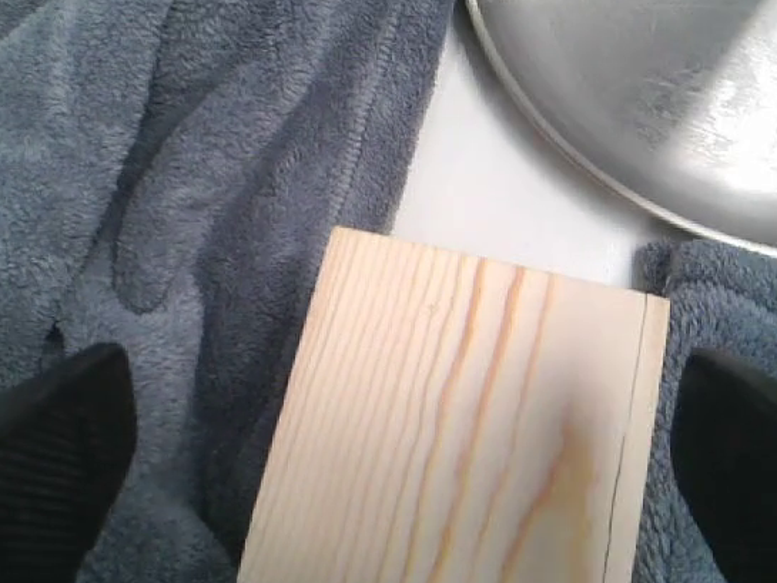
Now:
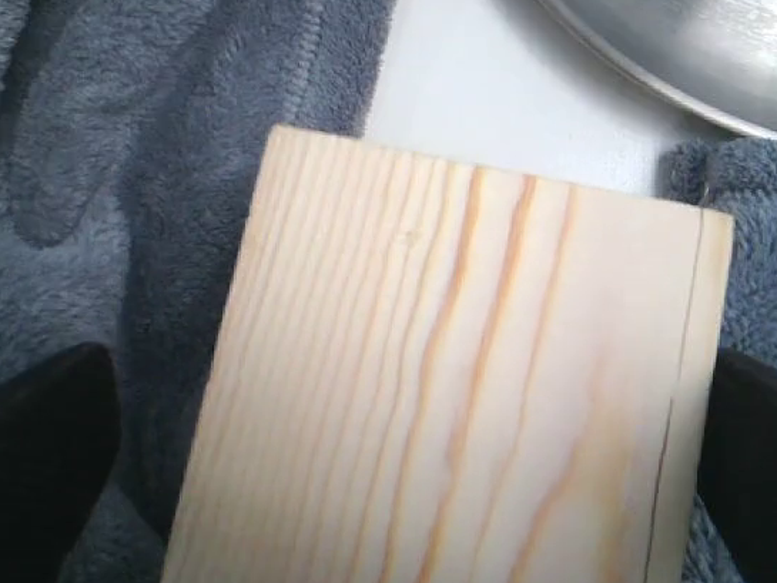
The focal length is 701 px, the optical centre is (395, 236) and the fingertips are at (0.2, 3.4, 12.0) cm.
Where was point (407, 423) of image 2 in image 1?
[426, 450]
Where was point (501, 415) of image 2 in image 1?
[497, 444]
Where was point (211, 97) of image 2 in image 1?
[273, 197]
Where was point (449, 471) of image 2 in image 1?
[458, 485]
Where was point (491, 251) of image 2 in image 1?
[490, 322]
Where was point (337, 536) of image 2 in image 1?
[372, 534]
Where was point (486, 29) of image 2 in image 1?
[494, 148]
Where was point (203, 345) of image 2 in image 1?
[257, 397]
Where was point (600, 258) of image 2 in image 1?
[571, 329]
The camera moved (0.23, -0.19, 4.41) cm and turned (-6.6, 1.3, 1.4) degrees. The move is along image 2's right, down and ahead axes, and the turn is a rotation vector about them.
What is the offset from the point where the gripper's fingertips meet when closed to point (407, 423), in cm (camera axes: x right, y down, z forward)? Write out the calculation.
In image 1: (426, 450)
Lens distortion: small
Corrected for the turn = (426, 450) rotated by (6.6, -1.3, -1.4) degrees = (414, 364)
Parallax in y = 364 − 423 = -59 px
Pixels from centre = 364 − 236 = 128 px
Depth = (focal length × move down − pixels from centre × move ahead) ÷ parallax = (701 × (-0.19) − 128 × 4.41) ÷ (-59) = (-133.19 − 564.48) ÷ (-59) = -697.67 ÷ (-59) = 11.8 cm
Right of the camera = (x − centre x) × depth ÷ focal length = (407 − 395) × 11.8 ÷ 701 = 0.2 cm
Down from the camera = (y − centre y) × depth ÷ focal length = (423 − 236) × 11.8 ÷ 701 = 3.1 cm
From the fingertips = (right, down, depth) − fingertips = (0.2, 3.1, 11.8) − (0.2, 3.4, 12.0) = (0.0, -0.3, -0.2) cm
Would the fingertips close on that exact spot? yes
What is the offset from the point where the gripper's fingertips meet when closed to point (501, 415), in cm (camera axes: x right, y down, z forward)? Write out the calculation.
In image 1: (497, 444)
Lens distortion: small
Corrected for the turn = (497, 444) rotated by (6.6, -1.3, -1.4) degrees = (482, 356)
Parallax in y = 356 − 415 = -59 px
Pixels from centre = 356 − 236 = 120 px
Depth = (focal length × move down − pixels from centre × move ahead) ÷ parallax = (701 × (-0.19) − 120 × 4.41) ÷ (-59) = (-133.19 − 529.2) ÷ (-59) = -662.39 ÷ (-59) = 11.2 cm
Right of the camera = (x − centre x) × depth ÷ focal length = (501 − 395) × 11.2 ÷ 701 = 1.7 cm
Down from the camera = (y − centre y) × depth ÷ focal length = (415 − 236) × 11.2 ÷ 701 = 2.9 cm
From the fingertips = (right, down, depth) − fingertips = (1.7, 2.9, 11.2) − (0.2, 3.4, 12.0) = (1.5, -0.5, -0.8) cm
Would the fingertips close on that exact spot? yes
